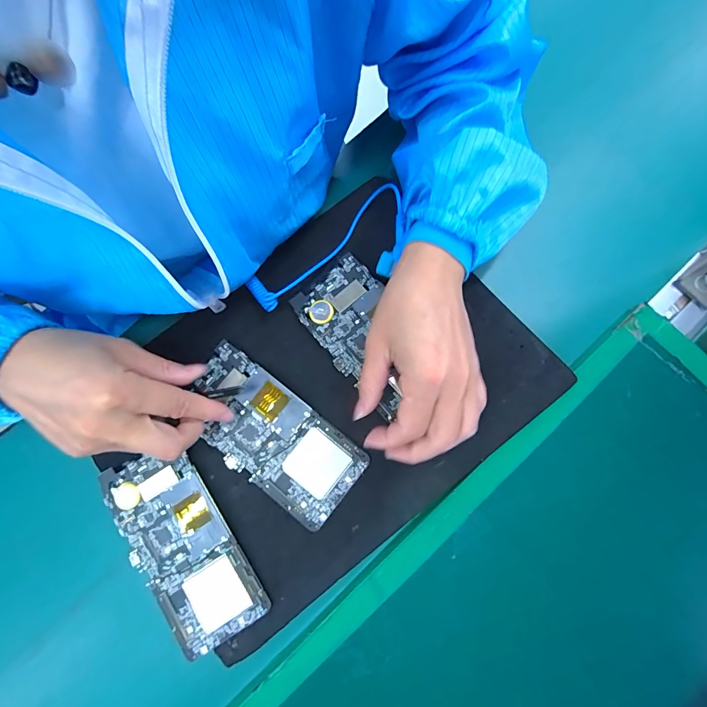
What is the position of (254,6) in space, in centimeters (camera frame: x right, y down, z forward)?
(-4.8, -17.0, 18.4)

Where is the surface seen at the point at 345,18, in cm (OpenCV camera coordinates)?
(-0.5, -19.4, 21.7)

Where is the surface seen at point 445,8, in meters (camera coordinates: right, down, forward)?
(0.056, -0.210, 0.228)

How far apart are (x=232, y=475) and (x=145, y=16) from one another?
0.272 m

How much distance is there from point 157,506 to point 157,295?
0.167 metres

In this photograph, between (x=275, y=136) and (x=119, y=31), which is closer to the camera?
(x=119, y=31)

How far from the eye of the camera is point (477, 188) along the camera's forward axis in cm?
24.1

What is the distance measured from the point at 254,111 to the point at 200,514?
11.01 inches

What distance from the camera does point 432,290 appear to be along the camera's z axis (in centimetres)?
24.3

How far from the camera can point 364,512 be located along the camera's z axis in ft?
0.966

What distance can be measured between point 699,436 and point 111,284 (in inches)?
18.08

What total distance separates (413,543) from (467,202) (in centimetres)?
24.7

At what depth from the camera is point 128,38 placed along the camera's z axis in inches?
5.73

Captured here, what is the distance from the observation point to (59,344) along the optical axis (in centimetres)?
23.5

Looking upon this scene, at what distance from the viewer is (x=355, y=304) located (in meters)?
0.316

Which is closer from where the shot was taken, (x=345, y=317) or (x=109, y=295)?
(x=109, y=295)

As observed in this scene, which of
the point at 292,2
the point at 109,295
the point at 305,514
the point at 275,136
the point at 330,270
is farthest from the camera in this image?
the point at 330,270

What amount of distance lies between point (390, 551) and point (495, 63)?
1.198 feet

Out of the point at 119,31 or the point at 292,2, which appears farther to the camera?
the point at 292,2

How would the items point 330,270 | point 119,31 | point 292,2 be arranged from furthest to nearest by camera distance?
point 330,270 > point 292,2 > point 119,31

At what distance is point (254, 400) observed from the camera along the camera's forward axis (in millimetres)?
303

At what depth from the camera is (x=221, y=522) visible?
0.288 metres

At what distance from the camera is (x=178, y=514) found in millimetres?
290
